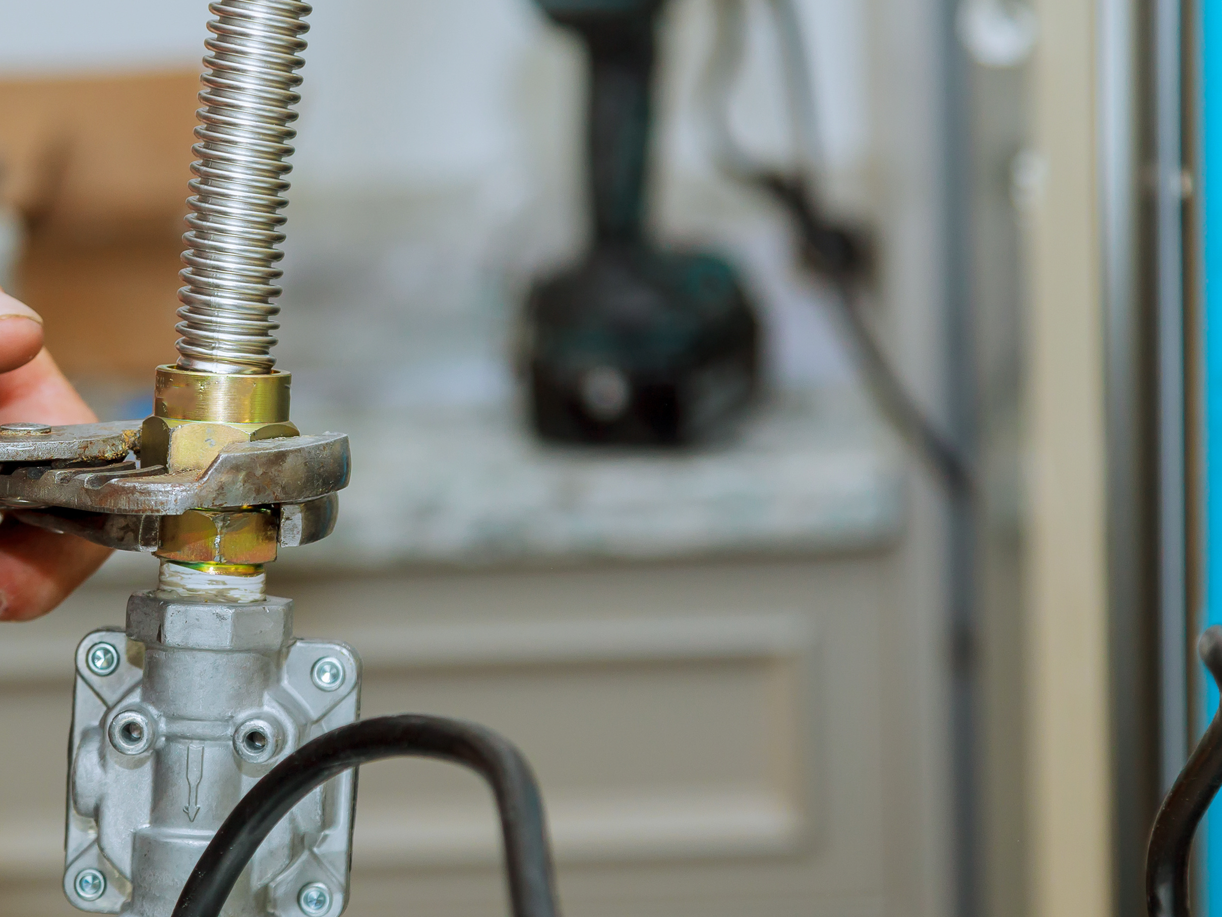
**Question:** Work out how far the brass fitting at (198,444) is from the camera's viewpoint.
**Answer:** 58.1 centimeters

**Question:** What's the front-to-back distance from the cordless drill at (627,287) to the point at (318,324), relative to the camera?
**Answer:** 31.5 centimeters

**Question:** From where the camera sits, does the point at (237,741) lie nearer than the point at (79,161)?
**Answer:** yes

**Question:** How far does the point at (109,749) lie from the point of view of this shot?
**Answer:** 57.0 centimeters

